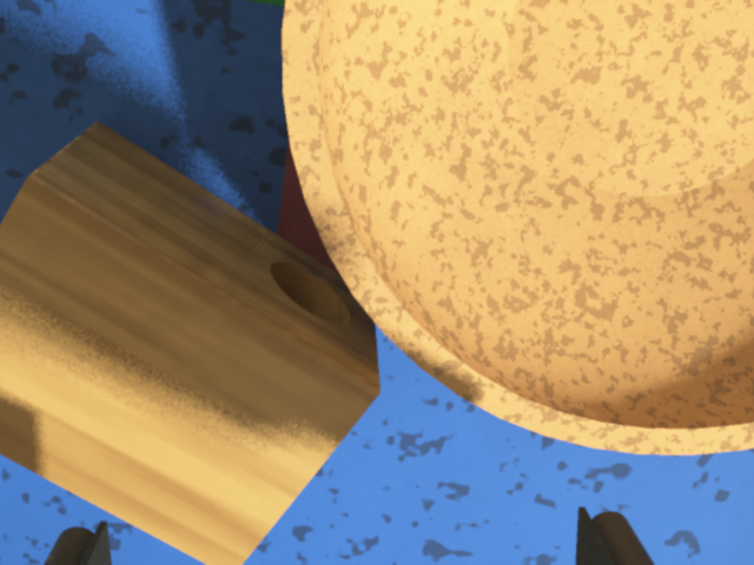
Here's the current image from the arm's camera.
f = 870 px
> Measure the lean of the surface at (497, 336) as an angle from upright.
approx. 37°
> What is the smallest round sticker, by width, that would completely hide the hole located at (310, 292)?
approx. 1.6 cm
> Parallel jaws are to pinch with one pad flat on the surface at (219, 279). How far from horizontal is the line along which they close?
approx. 0°
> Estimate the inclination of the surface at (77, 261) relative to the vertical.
approx. 90°
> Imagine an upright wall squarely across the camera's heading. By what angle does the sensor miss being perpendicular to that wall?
approx. 22°
